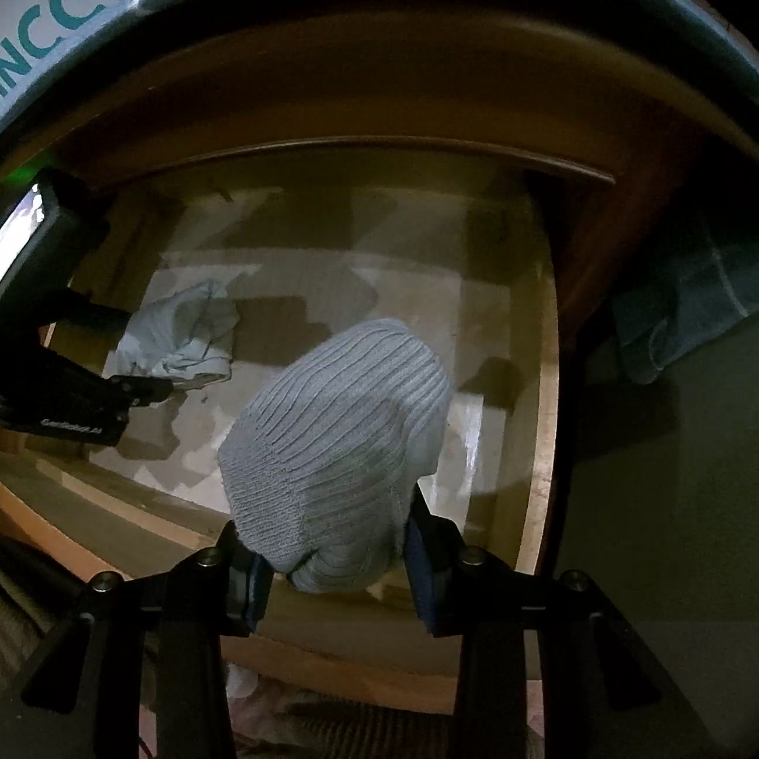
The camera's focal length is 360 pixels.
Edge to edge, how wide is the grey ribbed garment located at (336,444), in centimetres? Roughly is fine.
Around 5 centimetres across.
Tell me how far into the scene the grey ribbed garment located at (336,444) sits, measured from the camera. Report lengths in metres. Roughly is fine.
Approximately 0.09 metres.
